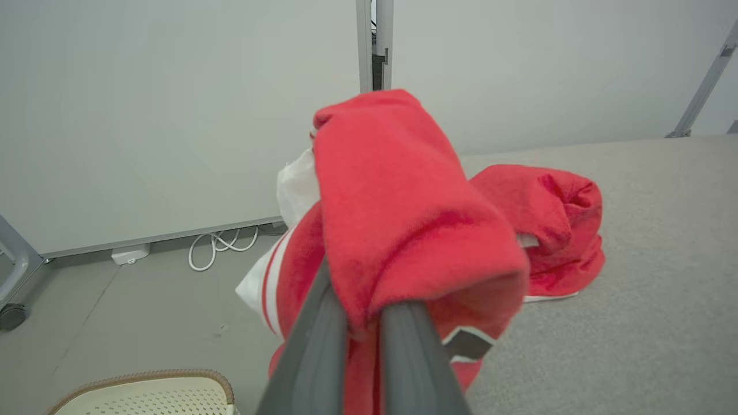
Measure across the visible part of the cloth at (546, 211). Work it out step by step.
Physical span ≈ 12.5 cm
Edges: (525, 166), (582, 288)
Apparent span = √((582 - 525)² + (288 - 166)²) = 135 px
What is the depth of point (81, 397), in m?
0.395
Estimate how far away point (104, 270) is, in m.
0.786
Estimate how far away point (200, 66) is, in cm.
56.8
